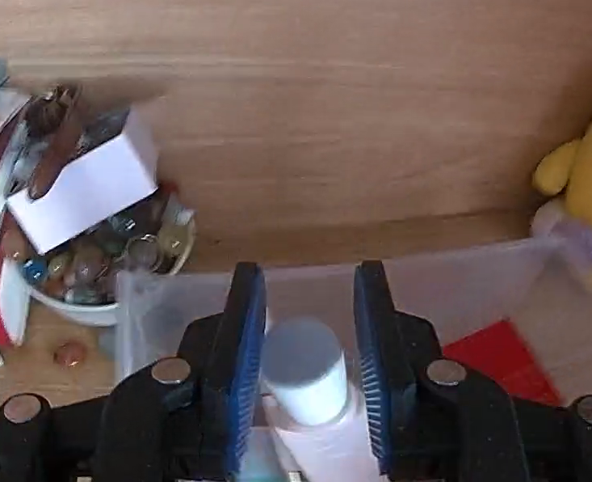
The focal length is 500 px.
(1) Work out whether the spot at pixel (x=414, y=6) or the spot at pixel (x=580, y=213) is the more distant one.
Solution: the spot at pixel (x=580, y=213)
(2) Find the depth of the spot at pixel (x=23, y=147). Measure in mm. A rough figure will do.
Solution: about 231 millimetres
(3) Need the closer of the spot at pixel (x=146, y=23) and the spot at pixel (x=540, y=122) to the camera.
Solution: the spot at pixel (x=146, y=23)
